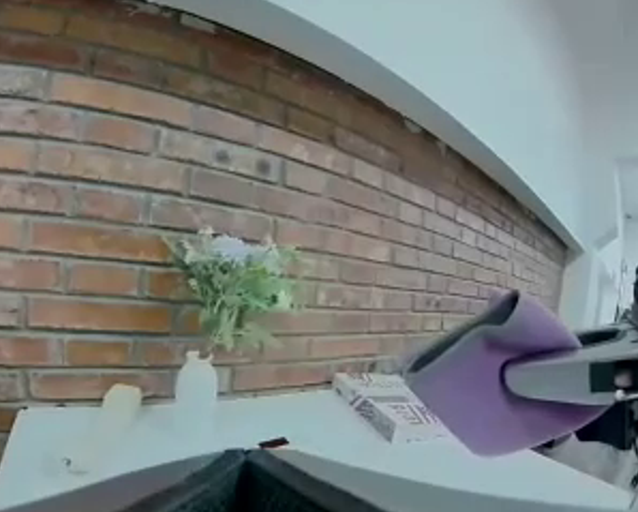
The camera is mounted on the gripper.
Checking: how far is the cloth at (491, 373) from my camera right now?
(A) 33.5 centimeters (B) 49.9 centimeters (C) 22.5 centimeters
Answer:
C
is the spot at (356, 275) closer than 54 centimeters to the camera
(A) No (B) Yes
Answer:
A
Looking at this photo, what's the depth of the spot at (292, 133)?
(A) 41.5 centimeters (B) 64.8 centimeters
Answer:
B
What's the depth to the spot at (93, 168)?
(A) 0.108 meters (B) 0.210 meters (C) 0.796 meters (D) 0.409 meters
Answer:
D
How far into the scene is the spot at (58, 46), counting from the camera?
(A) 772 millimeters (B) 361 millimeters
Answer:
B
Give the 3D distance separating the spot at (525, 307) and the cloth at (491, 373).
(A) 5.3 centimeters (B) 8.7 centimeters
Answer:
A
